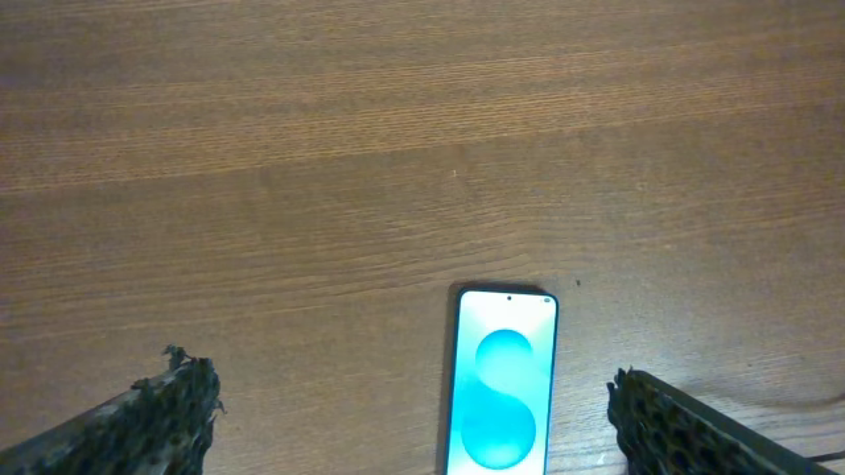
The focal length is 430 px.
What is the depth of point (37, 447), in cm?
6.0
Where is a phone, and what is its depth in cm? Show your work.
Location: (506, 334)
Opposite edges: (452, 379), (551, 387)
Size in the image = sqrt((551 - 452)^2 + (387 - 379)^2) = 99 px
Physical size: about 7.5 cm
Depth = focal length * physical size / size in the image = 430 * 7.5 / 99 = 32.6 cm
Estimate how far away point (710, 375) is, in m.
0.34
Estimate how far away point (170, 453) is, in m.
0.08
